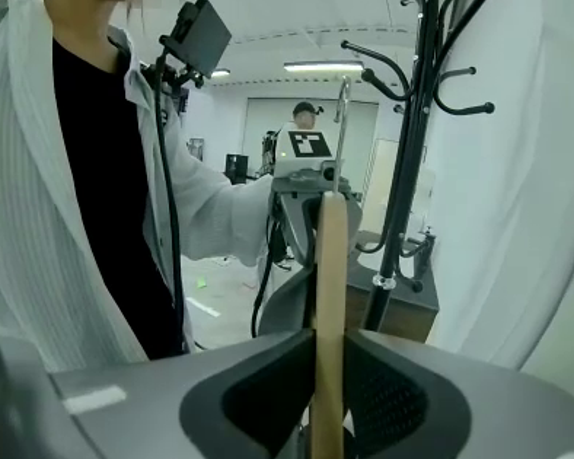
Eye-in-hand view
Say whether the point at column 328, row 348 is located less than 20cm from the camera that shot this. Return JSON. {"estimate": true}
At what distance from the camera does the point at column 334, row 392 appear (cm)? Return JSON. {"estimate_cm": 9.5}
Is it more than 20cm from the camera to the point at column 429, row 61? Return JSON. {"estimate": true}
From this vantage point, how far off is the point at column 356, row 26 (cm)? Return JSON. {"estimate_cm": 208.9}
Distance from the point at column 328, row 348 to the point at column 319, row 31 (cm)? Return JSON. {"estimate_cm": 364.9}
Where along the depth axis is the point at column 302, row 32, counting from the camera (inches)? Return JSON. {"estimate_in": 98.1}
